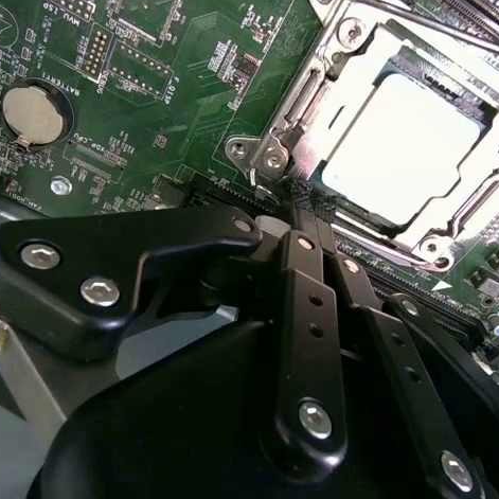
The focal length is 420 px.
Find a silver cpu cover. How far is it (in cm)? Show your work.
Position in the image: (433, 164)
Edge pixels: (345, 233), (453, 40)
Size in the image = √((453 − 345)² + (233 − 40)²) = 221 px
True size ≈ 7.3 cm
Distance from the camera = focal length × true size ÷ size in the image = 420 × 7.3 ÷ 221 = 13.9 cm
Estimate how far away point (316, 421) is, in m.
0.062
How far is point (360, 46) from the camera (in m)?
0.126
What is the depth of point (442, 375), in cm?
9.9
